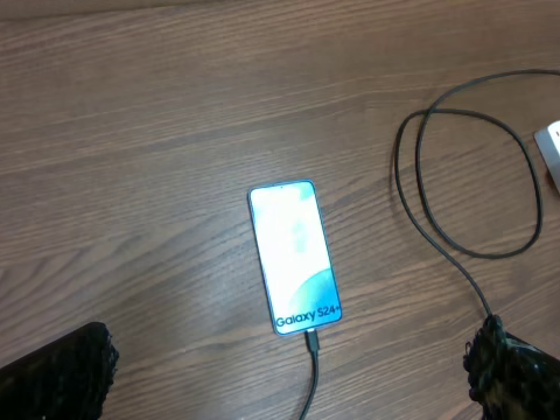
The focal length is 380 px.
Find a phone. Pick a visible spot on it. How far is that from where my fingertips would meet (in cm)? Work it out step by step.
Where the fingertips would meet: at (294, 344), depth: about 9.5 cm
Phone: at (286, 211), depth: about 41.5 cm
Ahead = object depth - fingertip depth = 41.5 - 9.5 = 32.0 cm
Right of the fingertips: about -1.2 cm
Down from the fingertips: about -3.3 cm
Total distance = sqrt(ahead^2 + right^2 + down^2) = sqrt(32.0^2 + (-1.2)^2 + (-3.3)^2) = 32.2 cm
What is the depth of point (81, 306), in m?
0.354
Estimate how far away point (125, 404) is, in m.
0.347
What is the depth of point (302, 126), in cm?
45.1
